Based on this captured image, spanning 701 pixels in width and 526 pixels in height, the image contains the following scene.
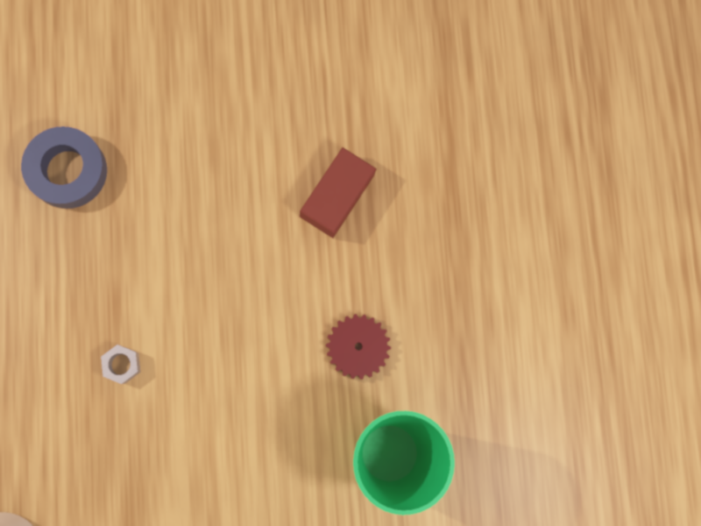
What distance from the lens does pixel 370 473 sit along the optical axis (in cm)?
65.2

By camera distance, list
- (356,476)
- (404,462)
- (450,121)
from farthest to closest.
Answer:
1. (450,121)
2. (404,462)
3. (356,476)

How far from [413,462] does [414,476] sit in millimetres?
19

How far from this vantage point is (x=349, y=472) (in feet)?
2.168

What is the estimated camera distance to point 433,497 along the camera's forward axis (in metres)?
0.574

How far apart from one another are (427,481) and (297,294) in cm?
17.6

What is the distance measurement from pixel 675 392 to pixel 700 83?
0.852 ft

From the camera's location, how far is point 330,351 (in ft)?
2.180

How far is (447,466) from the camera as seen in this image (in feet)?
1.902

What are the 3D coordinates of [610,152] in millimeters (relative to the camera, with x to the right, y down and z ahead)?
(215, -92, 713)

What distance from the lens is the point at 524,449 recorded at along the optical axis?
2.203 feet

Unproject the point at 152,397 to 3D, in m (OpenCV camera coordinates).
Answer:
(-0.151, 0.103, 0.660)

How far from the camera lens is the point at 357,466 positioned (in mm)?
570

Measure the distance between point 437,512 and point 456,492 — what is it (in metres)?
0.021

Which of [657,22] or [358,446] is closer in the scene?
[358,446]

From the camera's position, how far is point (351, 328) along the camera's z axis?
0.668 meters

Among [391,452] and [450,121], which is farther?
[450,121]
